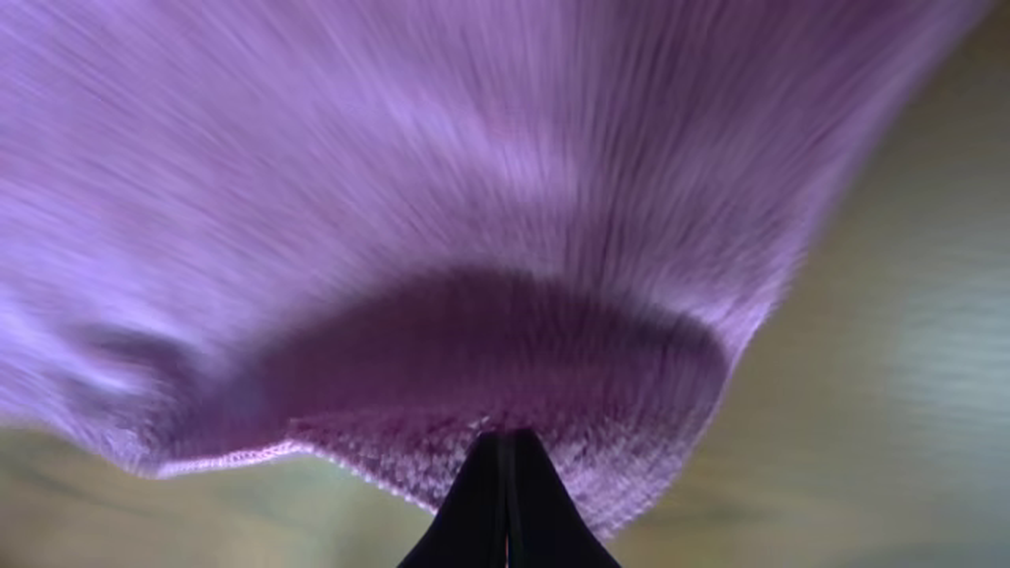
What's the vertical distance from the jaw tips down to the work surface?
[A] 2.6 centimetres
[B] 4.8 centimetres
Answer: [B]
